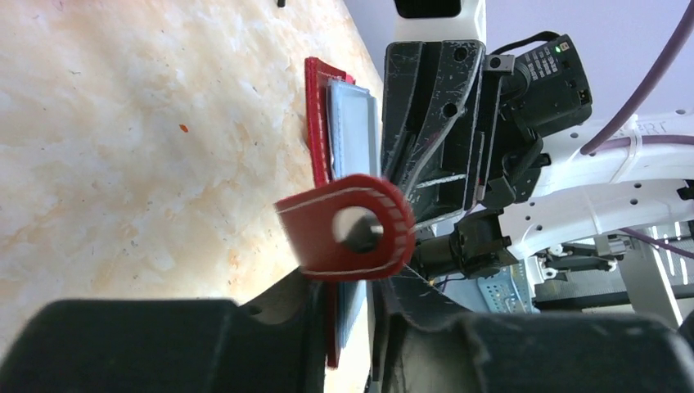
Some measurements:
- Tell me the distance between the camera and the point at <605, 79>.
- 61.8 cm.
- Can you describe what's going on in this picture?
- A dark gripper is holding a red item with a rounded, holed tab and a light blue part over a cream, marbled surface. Another robot arm with white sections and black parts is on the right. Part of a room can be seen beyond it.
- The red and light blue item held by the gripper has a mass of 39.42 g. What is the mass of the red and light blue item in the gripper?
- Its mass is 39.42 g.
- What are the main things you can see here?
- Dark gripper fingers, a red and light blue item, a marbled surface, a robot arm, cables.
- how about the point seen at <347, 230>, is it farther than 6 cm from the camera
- Yes.
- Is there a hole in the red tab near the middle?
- Yes, the red tab has a hole in it.
